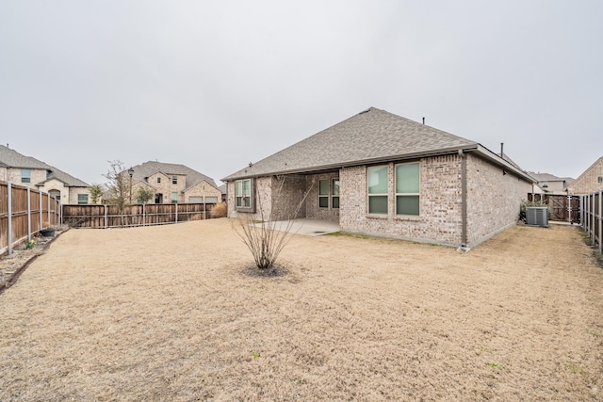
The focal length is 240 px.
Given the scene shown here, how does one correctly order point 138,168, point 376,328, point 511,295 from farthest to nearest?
point 138,168
point 511,295
point 376,328

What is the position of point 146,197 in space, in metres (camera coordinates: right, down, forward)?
(-20.99, -0.51, 32.47)

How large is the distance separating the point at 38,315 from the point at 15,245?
5950mm

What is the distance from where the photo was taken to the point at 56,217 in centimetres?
1292

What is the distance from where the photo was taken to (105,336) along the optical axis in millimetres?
2520

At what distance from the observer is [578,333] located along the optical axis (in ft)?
8.61

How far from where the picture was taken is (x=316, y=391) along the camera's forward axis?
70.3 inches

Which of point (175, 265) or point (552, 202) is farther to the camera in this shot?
point (552, 202)

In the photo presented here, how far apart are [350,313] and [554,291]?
139 inches

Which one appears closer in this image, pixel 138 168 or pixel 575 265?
pixel 575 265

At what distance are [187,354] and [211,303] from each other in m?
1.13

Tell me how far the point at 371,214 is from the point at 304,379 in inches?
300

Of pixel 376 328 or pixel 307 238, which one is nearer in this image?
pixel 376 328

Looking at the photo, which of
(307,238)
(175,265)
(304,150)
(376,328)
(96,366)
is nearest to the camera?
(96,366)

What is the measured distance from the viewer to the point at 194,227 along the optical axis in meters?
13.1

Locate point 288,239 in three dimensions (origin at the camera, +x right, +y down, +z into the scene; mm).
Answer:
(-462, 1404, 8711)

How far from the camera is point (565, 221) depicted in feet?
48.6

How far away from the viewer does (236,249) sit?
7234 mm

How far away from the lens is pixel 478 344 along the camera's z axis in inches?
95.0

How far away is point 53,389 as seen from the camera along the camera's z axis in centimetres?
180

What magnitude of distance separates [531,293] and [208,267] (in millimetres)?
5792

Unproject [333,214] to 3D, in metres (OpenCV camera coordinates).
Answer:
(1.78, 0.74, 13.52)

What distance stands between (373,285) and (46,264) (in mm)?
7129
